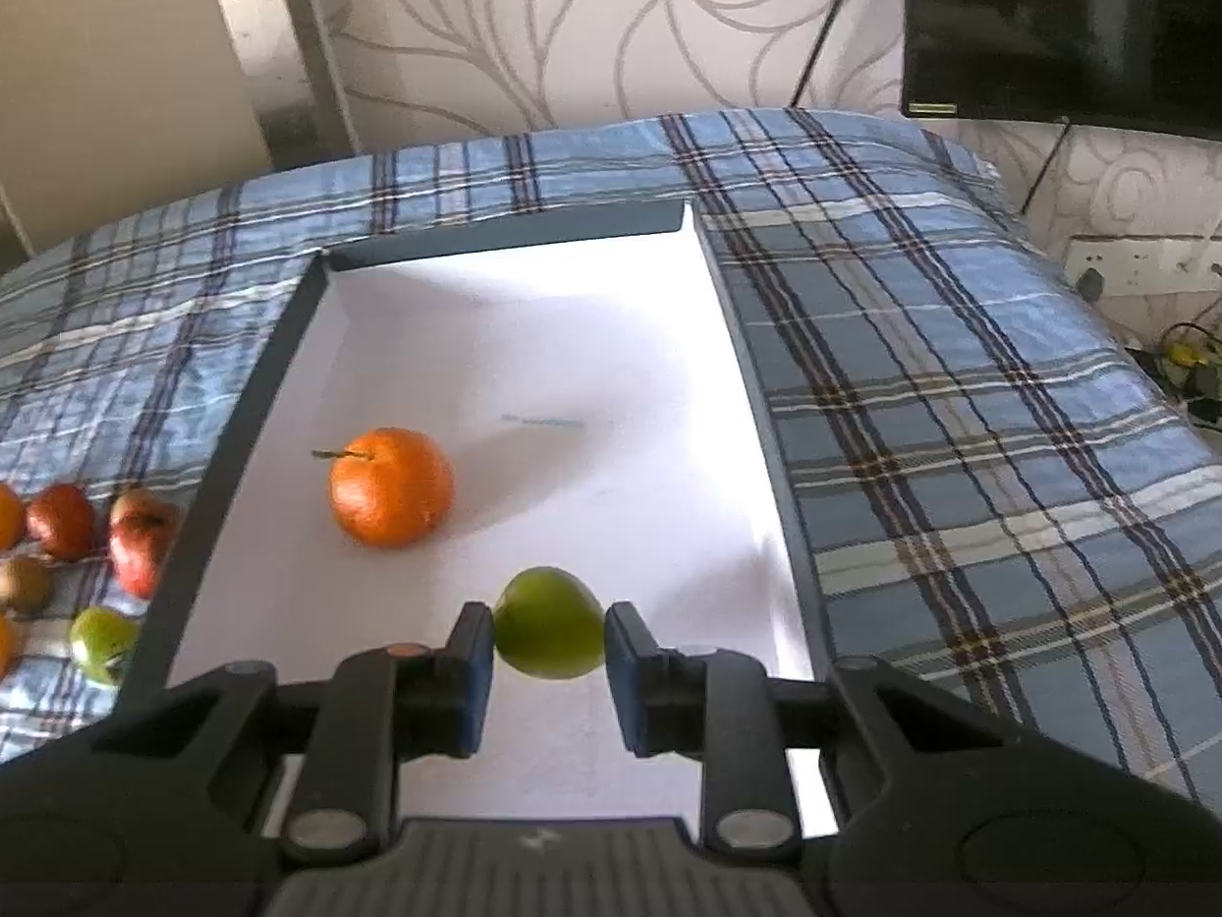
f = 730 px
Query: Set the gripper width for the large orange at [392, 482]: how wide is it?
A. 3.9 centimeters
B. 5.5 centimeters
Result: A.
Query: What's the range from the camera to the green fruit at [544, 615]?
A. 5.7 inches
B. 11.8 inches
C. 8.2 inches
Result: A.
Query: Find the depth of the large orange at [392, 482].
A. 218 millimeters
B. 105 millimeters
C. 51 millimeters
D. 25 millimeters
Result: A.
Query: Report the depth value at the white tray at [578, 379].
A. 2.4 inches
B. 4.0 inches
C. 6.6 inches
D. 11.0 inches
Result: D.
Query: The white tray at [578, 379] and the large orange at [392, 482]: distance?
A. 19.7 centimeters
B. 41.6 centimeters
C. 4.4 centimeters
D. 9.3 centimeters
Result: D.
